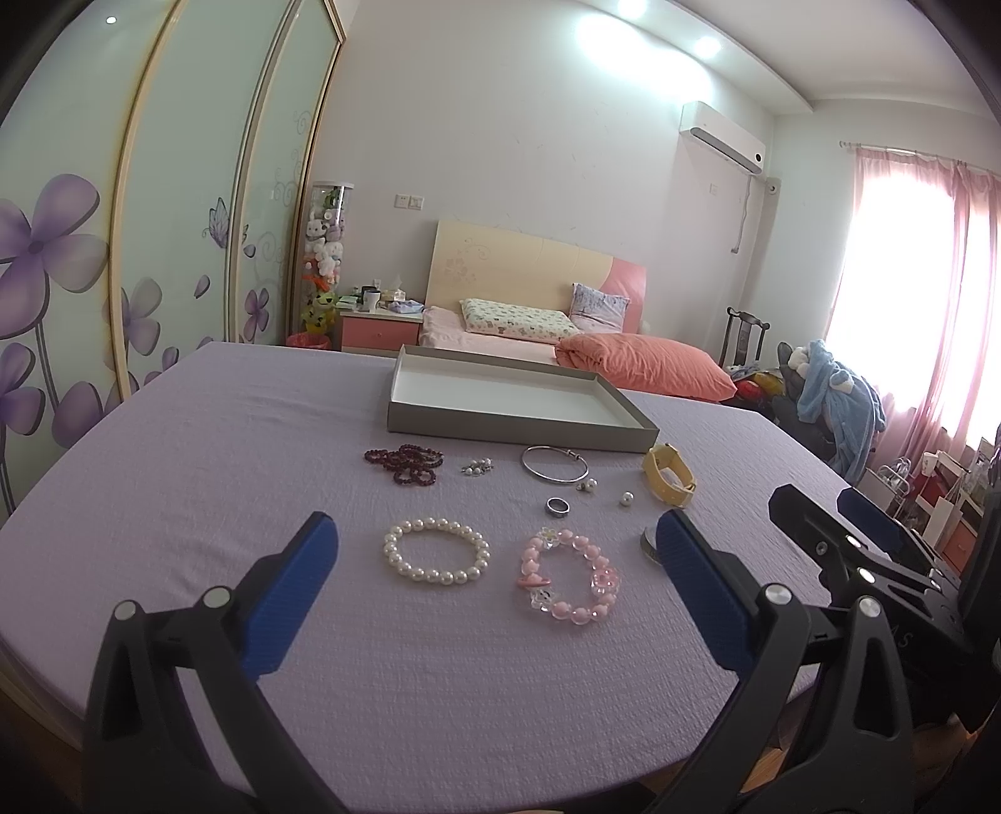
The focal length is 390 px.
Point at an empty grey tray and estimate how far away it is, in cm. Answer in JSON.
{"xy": [519, 430], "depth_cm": 41.6}
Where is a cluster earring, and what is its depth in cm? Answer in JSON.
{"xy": [478, 466], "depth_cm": 36.6}
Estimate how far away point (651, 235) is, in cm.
244.4
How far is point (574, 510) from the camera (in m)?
0.336
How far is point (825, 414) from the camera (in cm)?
148.5
